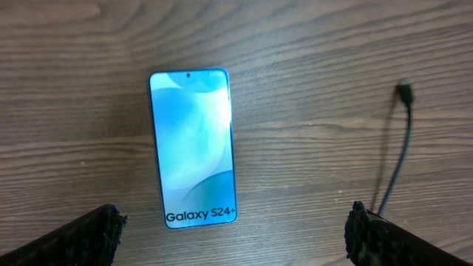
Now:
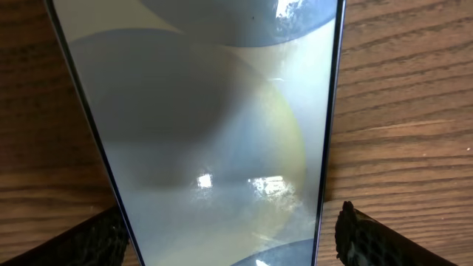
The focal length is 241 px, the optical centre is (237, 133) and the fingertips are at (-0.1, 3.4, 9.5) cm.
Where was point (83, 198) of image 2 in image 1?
[144, 149]
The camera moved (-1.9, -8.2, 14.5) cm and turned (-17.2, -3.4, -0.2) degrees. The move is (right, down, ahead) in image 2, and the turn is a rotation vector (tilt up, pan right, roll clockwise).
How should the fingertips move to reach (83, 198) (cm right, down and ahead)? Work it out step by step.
Match in image 1: (144, 149)
Lens distortion: small
With the camera's turn undone = (144, 149) rotated by (17.2, 3.4, 0.2) degrees = (158, 76)
Shift in y = 76 − 198 = -122 px
Pixels from centre = 76 − 133 = -57 px
Depth = (focal length × move down − pixels from centre × move ahead) / shift = (241 × (-8.2) − (-57) × 14.5) / (-122) = (-1976.2 − (-826.5)) / (-122) = -1149.7 / (-122) = 9.4 cm
Right of the camera = (x − centre x) × depth / focal length = (83 − 237) × 9.4 / 241 = -6.0 cm
Down from the camera = (y − centre y) × depth / focal length = (198 − 133) × 9.4 / 241 = 2.5 cm
From the fingertips = (right, down, depth) − fingertips = (-6.0, 2.5, 9.4) − (-0.1, 3.4, 9.5) = (-5.9, -0.9, -0.1) cm
Between the fingers? no
